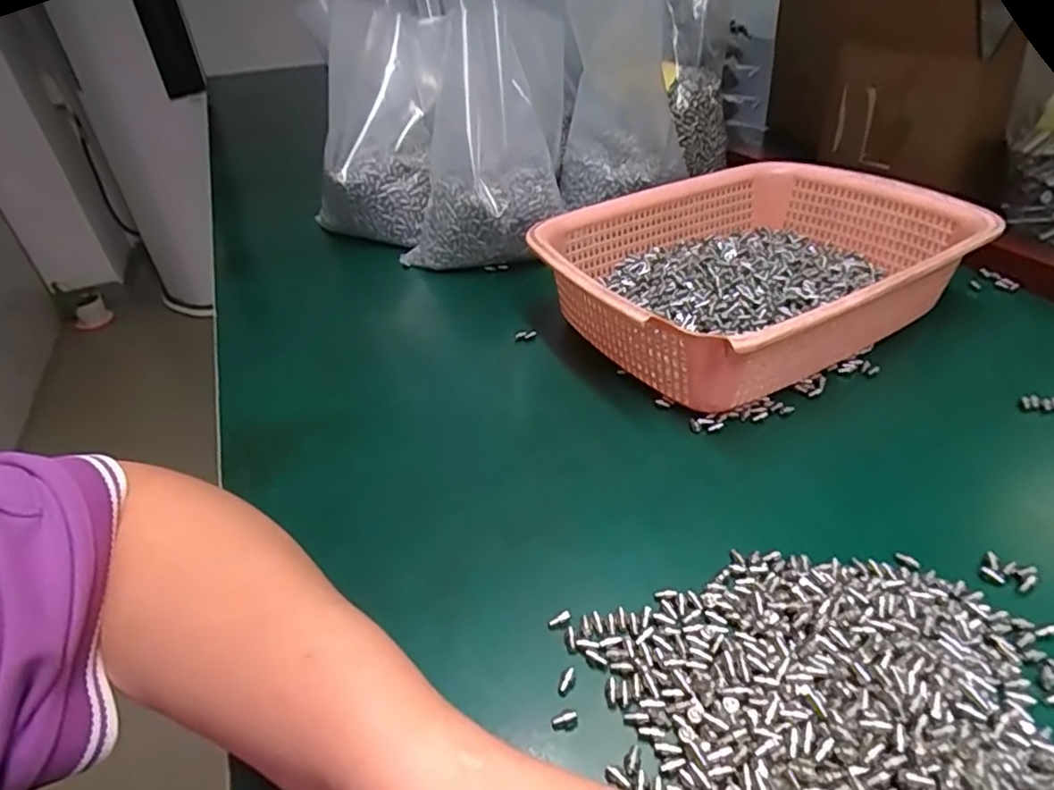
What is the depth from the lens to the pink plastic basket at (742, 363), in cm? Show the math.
Opposite edges: (580, 334), (997, 214)
True size parallel to the image plane: about 32.0 cm
Size in pixels = sqrt((997 - 580)^2 + (334 - 214)^2) = 434 px
Focal length: about 610 px
Depth = focal length * true size / size in pixels = 610 * 32.0 / 434 = 45.0 cm
